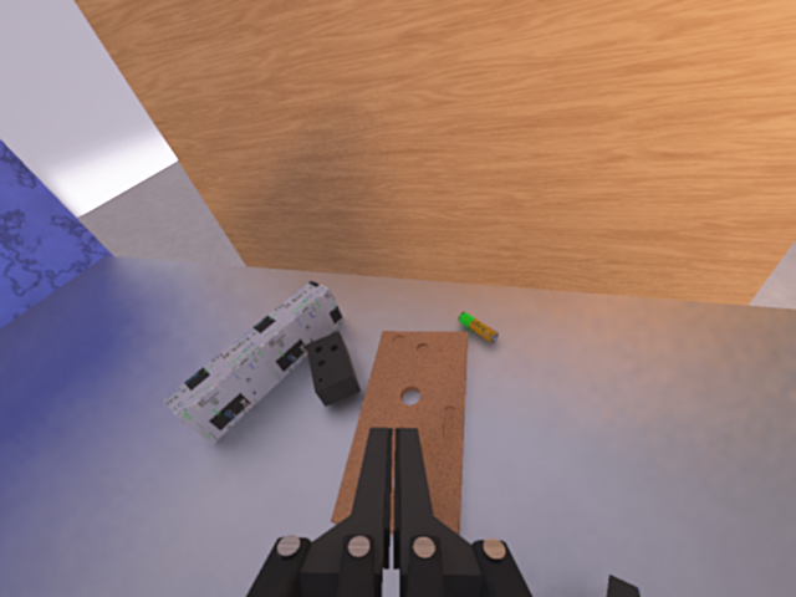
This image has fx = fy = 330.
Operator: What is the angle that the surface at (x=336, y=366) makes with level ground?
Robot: 0 deg.
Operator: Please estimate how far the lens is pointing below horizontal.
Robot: 42 deg.
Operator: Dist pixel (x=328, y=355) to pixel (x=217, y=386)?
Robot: 4.5 inches.
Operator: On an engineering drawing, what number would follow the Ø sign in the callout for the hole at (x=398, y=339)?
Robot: 0.6 inches.
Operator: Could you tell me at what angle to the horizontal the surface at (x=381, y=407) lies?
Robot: 0 deg.
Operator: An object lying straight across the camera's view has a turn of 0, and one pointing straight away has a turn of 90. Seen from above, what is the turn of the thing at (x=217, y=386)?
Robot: 51 deg.
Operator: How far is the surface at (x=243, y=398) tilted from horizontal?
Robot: 90 deg.
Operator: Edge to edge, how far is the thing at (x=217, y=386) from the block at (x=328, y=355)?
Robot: 0.5 inches.
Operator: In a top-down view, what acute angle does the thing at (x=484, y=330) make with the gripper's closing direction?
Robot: 51 deg.
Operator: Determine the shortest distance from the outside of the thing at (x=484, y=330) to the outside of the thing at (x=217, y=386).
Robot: 6.0 inches.
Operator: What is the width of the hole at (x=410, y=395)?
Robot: 0.8 inches.
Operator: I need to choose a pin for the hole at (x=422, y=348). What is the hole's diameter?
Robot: 0.6 inches.
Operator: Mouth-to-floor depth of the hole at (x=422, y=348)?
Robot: 0.2 inches.
